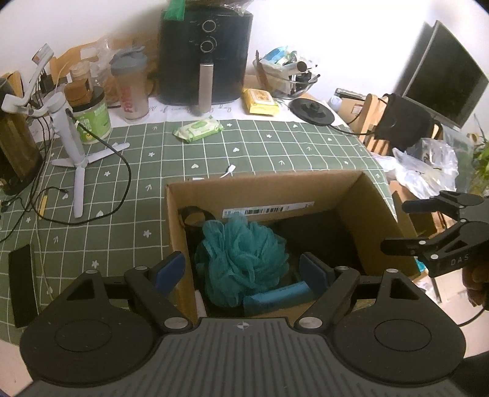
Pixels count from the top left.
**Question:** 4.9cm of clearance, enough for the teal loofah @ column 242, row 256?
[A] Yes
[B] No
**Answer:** [B]

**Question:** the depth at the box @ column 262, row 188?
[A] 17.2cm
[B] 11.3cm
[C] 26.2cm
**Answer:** [C]

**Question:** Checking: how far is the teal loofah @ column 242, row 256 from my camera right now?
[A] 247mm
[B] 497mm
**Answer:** [A]

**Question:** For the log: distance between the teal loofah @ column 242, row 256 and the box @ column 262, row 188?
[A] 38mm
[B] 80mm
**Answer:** [B]

